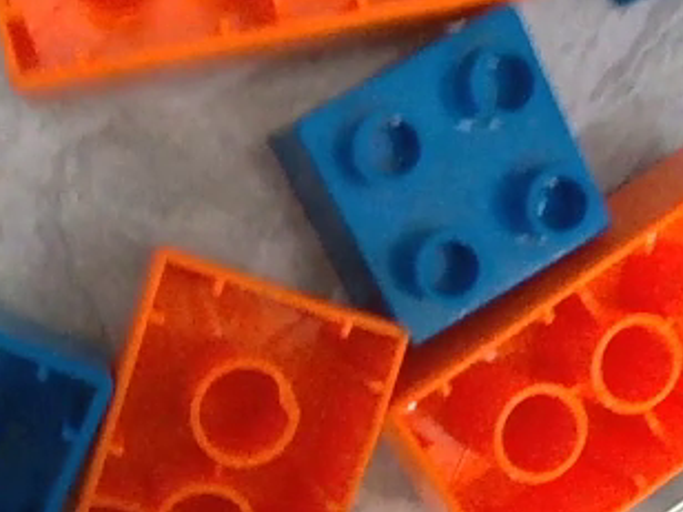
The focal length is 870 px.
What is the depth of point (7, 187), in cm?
11.5
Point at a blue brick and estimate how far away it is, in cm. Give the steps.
Pixel: (440, 178)
Edges: (386, 72), (509, 288)
Apparent size = √((509 − 386)² + (288 − 72)²) = 249 px
Actual size ≈ 3.1 cm
Depth = focal length × actual size / apparent size = 870 × 3.1 / 249 = 10.8 cm
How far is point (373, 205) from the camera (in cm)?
10.7
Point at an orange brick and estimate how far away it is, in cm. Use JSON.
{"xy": [544, 415], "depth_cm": 11.8}
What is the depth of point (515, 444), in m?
0.121
